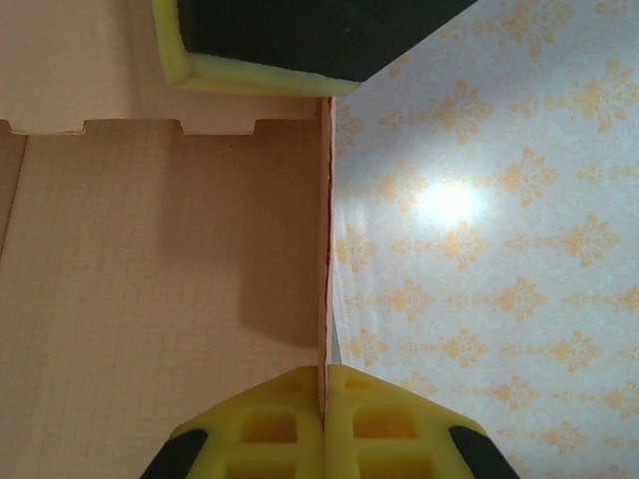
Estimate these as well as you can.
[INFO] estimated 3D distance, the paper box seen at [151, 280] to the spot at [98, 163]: 5.2 centimeters
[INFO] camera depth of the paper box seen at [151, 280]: 14.3 centimeters
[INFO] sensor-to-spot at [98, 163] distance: 15.2 centimeters
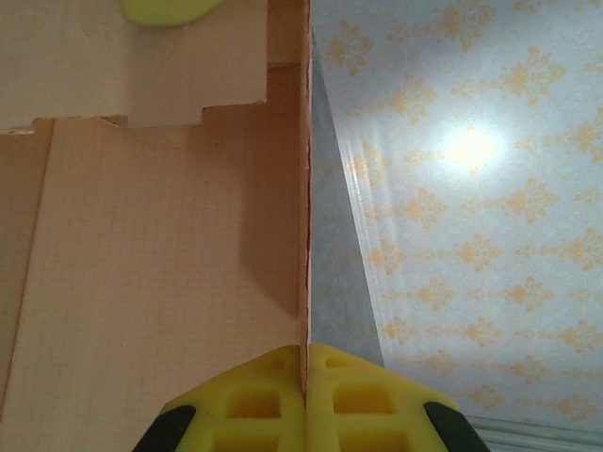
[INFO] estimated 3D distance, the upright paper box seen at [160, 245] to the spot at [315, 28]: 38.2 centimeters
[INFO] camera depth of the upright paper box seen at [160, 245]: 12.5 centimeters
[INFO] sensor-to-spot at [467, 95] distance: 40.8 centimeters
